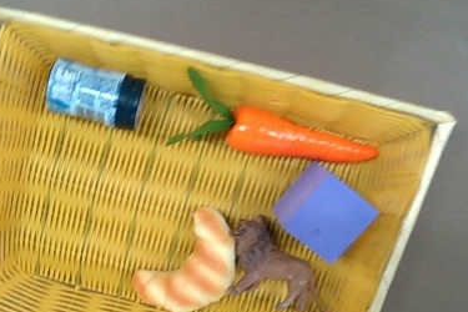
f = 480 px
Of the yellow basket seen at 79,204 and the purple block seen at 320,210, which is physically wider?
the yellow basket
With respect to the picture, does the croissant head down or up to reach the purple block seen at 320,210?
up
The purple block seen at 320,210 doesn't move. Which way, right or left, does the yellow basket seen at 79,204 need to travel in the image to reach it?
right
If the purple block seen at 320,210 were picked up and set down at the croissant, which way would it have moved across the image: left or right?
left
The toy carrot stays put; if you carried the yellow basket seen at 79,204 there, would you move it right or left across the image?
right
The yellow basket seen at 79,204 is where the brown toy animal has to end up. Which way does it move, left or right?
left
Considering only the vertical axis of the image, is the toy carrot down or up from the yellow basket seen at 79,204?
up
